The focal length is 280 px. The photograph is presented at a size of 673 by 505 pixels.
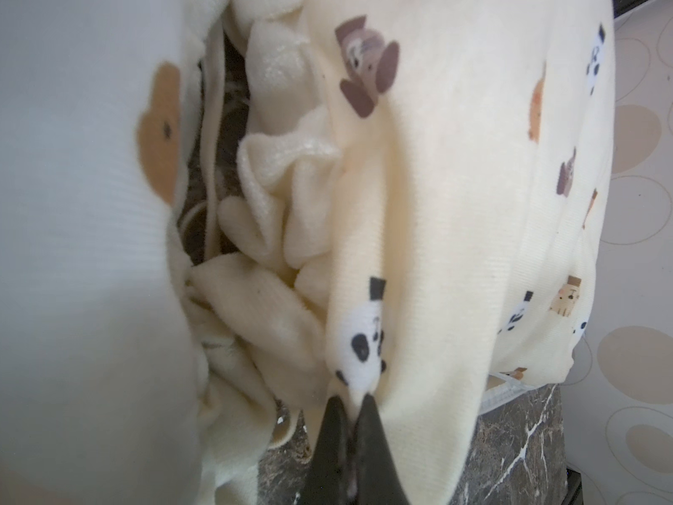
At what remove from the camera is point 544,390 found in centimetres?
39.0

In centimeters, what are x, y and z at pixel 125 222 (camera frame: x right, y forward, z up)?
(-3.7, 5.2, 0.5)

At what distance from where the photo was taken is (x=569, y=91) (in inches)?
5.22

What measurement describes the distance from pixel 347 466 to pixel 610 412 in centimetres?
59.8

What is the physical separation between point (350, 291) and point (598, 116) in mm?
205

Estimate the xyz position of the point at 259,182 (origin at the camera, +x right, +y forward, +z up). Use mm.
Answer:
(-24, 91, 21)

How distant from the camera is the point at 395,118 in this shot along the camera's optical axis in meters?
0.075

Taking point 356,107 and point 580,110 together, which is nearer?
point 356,107

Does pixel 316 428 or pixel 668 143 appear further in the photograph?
pixel 668 143

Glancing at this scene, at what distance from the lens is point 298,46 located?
0.087 m

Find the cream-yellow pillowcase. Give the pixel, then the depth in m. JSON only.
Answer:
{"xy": [451, 219], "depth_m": 0.085}

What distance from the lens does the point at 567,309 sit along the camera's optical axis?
21.3cm

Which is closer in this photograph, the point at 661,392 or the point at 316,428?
the point at 316,428

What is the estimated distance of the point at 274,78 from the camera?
92mm

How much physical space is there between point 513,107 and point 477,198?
0.033 m

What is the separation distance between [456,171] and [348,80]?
4.0 centimetres

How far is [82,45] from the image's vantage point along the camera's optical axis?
46mm

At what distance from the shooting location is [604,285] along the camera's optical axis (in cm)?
44.5
